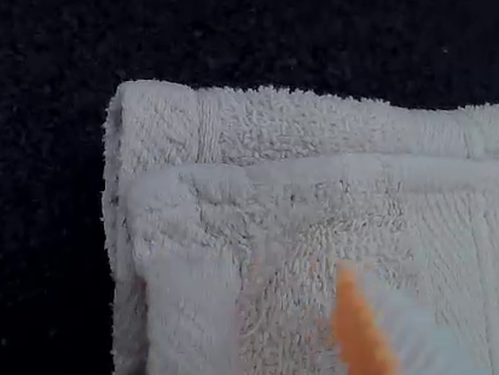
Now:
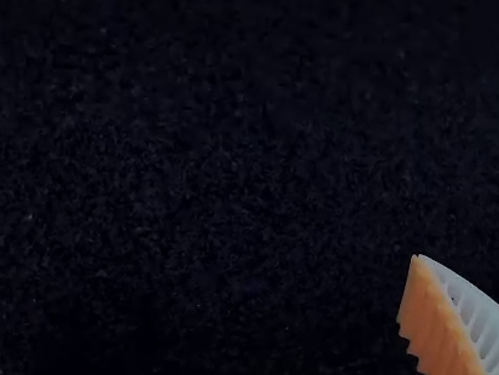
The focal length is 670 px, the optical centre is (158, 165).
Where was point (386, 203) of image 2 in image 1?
out of view
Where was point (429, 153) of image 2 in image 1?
out of view
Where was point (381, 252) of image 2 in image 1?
out of view
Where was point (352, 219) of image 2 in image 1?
out of view
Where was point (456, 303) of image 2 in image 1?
on the gripper
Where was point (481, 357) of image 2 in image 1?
on the gripper
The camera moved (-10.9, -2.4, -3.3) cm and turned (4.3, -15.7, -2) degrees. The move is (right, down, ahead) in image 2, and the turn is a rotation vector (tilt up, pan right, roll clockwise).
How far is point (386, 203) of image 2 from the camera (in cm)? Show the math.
Same point in image 1: out of view, so can't triangulate
Depth: about 18.2 cm
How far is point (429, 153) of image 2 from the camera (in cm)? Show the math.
Same point in image 1: out of view, so can't triangulate
Depth: about 18.7 cm
